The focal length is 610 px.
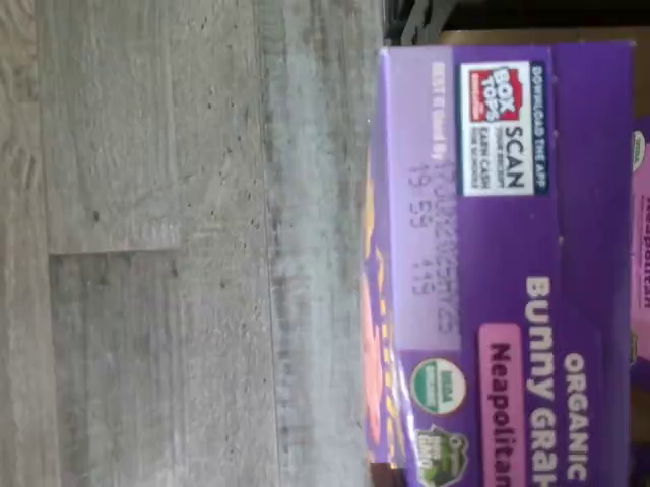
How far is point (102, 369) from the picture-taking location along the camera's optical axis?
40.4 centimetres

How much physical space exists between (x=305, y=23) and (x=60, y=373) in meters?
0.282

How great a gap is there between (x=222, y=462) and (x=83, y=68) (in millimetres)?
275

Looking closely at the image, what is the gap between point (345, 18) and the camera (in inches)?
16.22

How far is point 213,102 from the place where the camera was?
408 mm

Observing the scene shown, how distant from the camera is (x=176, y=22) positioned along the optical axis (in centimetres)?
40.6

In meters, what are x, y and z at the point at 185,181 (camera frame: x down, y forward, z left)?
(-0.049, 0.407, 0.098)

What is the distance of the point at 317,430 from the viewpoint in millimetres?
412

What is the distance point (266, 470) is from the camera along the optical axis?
41.0cm

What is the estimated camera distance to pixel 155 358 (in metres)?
0.406

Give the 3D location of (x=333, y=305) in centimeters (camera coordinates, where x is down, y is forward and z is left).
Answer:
(3.5, 41.2, 0.0)

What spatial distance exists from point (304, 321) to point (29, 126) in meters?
0.220

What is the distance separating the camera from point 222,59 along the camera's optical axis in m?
0.408

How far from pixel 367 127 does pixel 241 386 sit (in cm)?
19.3

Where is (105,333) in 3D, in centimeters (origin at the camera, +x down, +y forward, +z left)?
(5.2, 40.4, 15.0)

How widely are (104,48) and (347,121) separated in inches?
6.56

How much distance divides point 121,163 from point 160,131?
0.110ft

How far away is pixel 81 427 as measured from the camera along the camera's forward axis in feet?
1.324
